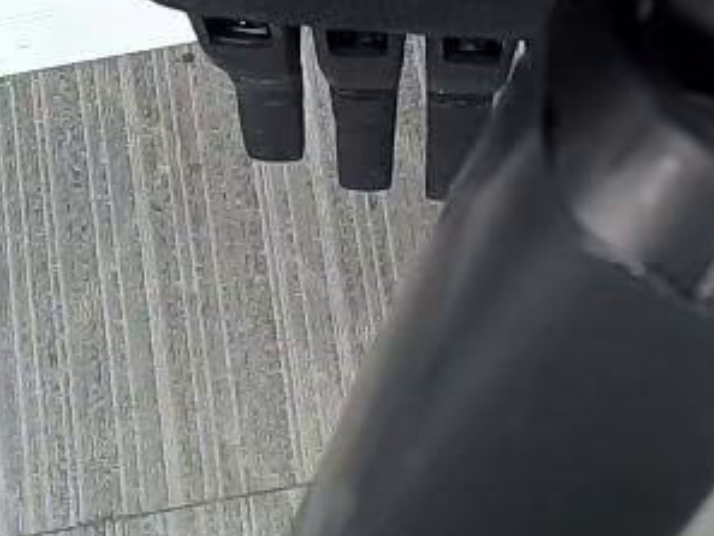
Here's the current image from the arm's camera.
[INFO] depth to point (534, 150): 0.051 m
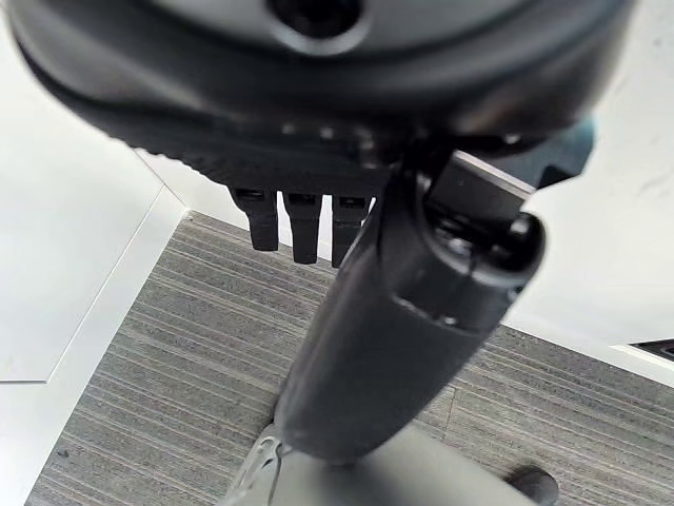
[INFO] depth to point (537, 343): 0.640 m
